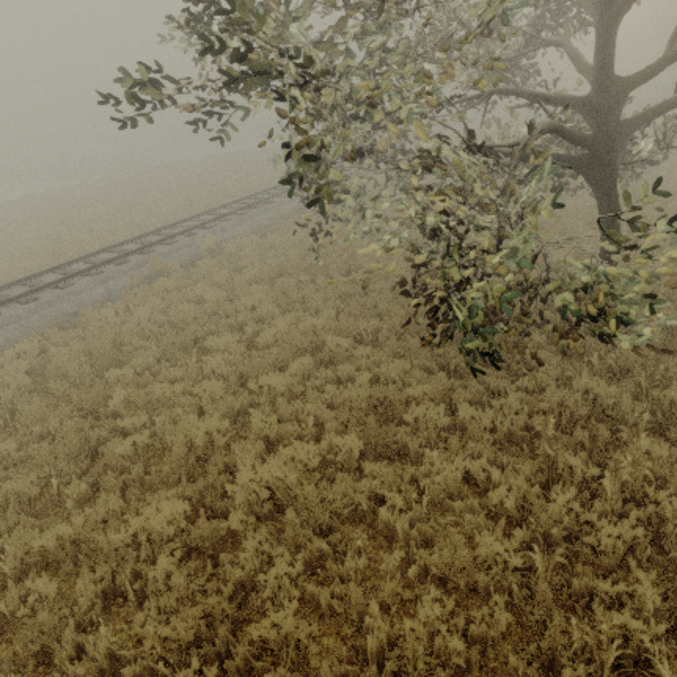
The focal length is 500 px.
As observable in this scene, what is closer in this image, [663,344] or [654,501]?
[654,501]

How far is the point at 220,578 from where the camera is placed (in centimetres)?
594

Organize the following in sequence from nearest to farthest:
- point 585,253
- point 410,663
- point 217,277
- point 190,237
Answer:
1. point 410,663
2. point 585,253
3. point 217,277
4. point 190,237

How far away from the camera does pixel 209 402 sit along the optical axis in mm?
9155

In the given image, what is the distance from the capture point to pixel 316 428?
28.0ft

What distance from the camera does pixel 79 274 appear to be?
15799mm

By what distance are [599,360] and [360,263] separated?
7.97m

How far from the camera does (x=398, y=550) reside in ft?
19.4

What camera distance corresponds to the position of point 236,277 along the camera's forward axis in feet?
47.0

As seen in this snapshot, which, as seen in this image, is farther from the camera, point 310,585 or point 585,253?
point 585,253

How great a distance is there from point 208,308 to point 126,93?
23.6 ft

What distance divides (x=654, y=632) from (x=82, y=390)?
944 centimetres

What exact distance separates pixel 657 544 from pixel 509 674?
90.9 inches

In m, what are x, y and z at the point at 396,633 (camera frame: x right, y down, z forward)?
(0.55, 2.72, 5.05)

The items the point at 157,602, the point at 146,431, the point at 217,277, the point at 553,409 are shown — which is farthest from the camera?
the point at 217,277

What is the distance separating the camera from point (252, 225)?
67.1ft

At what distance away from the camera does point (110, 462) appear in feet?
25.6

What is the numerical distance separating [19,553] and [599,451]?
717cm

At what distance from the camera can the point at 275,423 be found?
802 centimetres

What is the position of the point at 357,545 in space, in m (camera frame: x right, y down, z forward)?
(0.22, 2.31, 6.03)

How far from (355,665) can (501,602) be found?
151cm

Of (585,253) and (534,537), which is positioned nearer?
(534,537)
